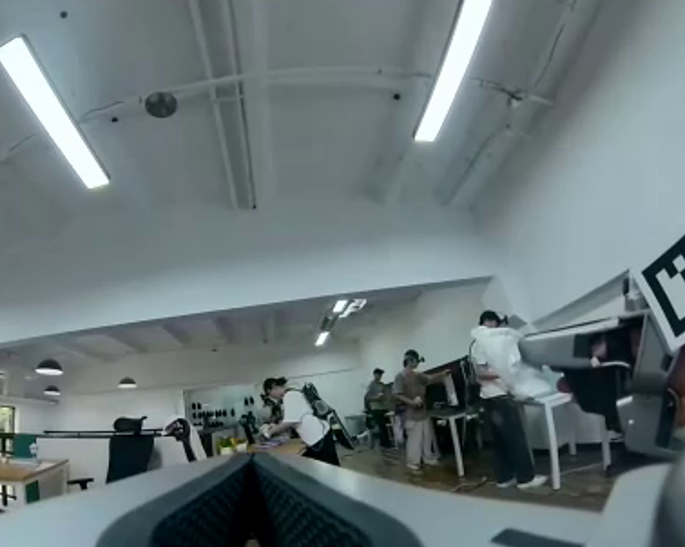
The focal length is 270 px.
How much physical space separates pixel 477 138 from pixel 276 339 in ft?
16.15

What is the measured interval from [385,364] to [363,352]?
1.823ft

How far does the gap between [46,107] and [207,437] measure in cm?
279.8

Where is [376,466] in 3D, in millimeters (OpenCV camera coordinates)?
(746, 3139, 4015)

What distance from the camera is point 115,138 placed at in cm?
195.5

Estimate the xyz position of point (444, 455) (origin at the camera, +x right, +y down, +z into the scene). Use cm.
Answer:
(183.5, 280.8, 395.7)

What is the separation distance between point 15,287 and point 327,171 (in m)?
4.37

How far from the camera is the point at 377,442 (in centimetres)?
570.6

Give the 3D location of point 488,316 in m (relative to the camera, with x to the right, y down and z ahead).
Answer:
(1.633, 0.420, 3.053)

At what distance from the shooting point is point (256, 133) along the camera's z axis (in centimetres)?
239.2

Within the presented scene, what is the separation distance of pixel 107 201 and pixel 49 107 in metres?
1.92

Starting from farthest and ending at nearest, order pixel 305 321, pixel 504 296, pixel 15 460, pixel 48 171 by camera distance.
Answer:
pixel 305 321 → pixel 504 296 → pixel 48 171 → pixel 15 460

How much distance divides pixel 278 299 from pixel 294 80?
2.02 metres

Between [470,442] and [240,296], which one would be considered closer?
[240,296]

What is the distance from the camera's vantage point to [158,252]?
2643 millimetres

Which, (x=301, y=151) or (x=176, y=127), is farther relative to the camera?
(x=301, y=151)

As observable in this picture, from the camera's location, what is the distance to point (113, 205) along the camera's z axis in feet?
8.38

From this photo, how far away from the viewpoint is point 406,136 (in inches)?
116.26

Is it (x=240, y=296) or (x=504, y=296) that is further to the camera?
(x=504, y=296)

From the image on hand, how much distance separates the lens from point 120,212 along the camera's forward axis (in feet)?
8.81

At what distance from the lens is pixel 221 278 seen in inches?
104.93

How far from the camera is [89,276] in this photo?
2312 millimetres

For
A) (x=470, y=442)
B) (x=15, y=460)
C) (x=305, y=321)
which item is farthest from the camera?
(x=305, y=321)
